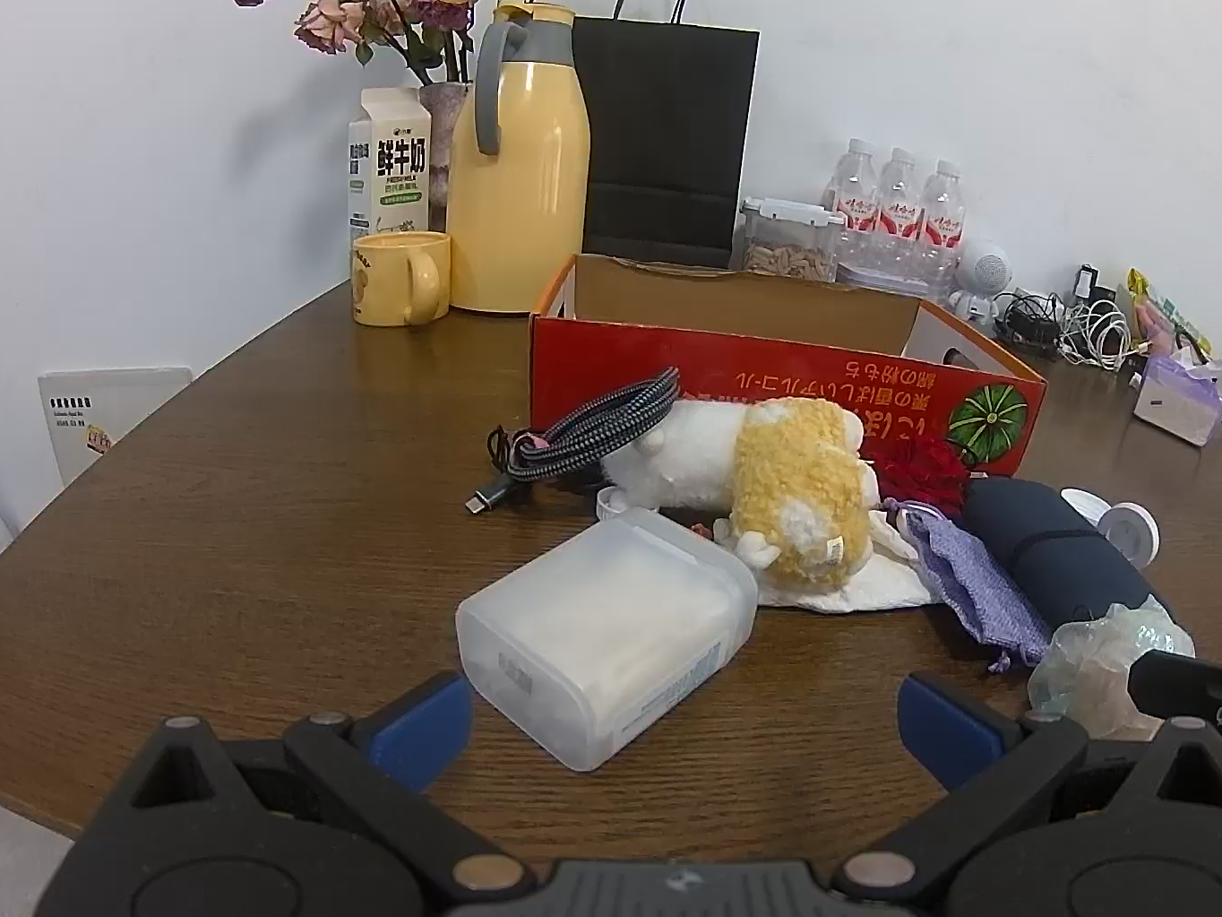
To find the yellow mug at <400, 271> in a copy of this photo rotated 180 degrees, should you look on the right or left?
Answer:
right
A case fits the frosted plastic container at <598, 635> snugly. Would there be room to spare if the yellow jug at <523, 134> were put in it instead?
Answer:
no
